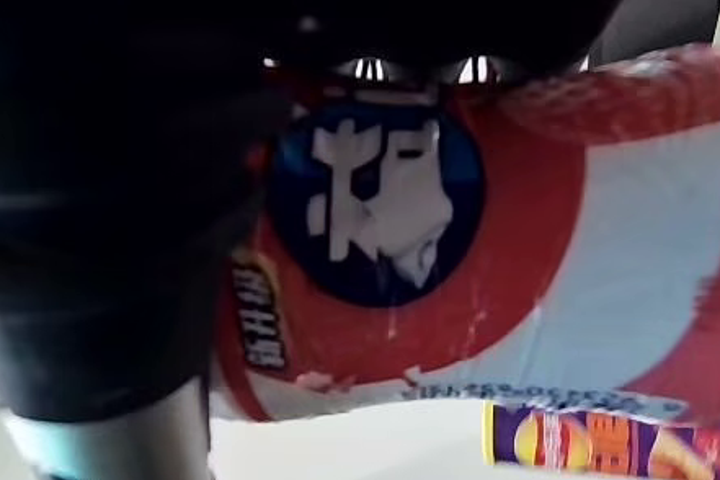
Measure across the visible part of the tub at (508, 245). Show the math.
Actual size ≈ 4.9 cm
Edges: (507, 405), (510, 91)
Size in the image = √((510 − 507)² + (405 − 91)²) = 314 px
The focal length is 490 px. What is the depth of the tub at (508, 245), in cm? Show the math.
Depth = focal length × actual size / size in the image = 490 × 4.9 / 314 = 7.6 cm
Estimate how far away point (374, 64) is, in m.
0.094
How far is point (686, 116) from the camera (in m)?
0.068
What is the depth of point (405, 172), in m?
0.072
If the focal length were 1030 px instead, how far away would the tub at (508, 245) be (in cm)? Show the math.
Depth = focal length × actual size / size in the image = 1030 × 4.9 / 314 = 16.1 cm
